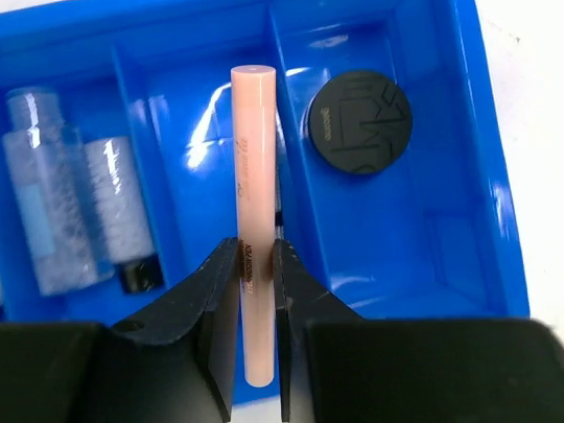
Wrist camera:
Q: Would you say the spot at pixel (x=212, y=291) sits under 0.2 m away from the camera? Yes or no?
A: yes
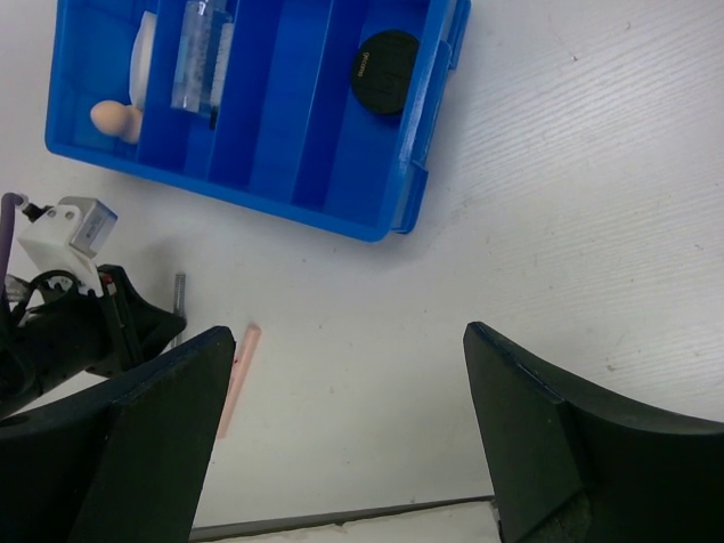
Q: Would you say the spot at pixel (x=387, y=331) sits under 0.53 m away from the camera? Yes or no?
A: yes
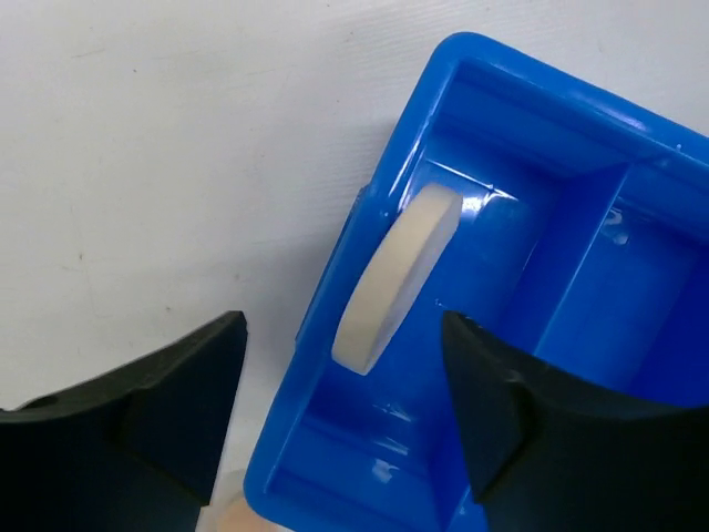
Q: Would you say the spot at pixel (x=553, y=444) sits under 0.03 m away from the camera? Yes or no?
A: no
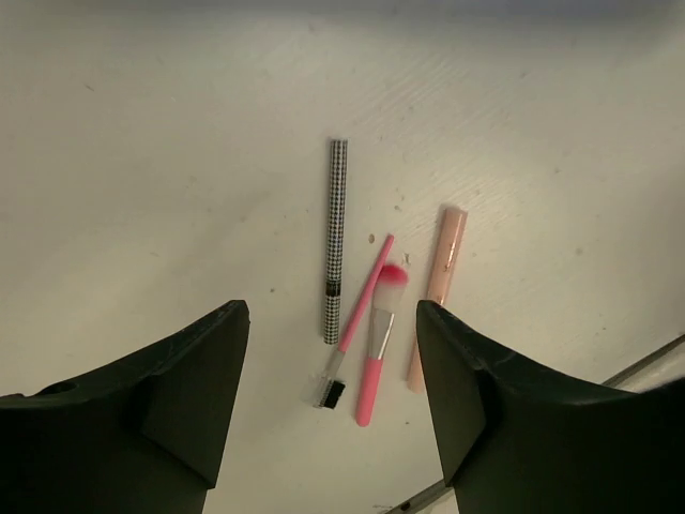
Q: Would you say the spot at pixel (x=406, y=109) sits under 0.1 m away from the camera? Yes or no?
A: no
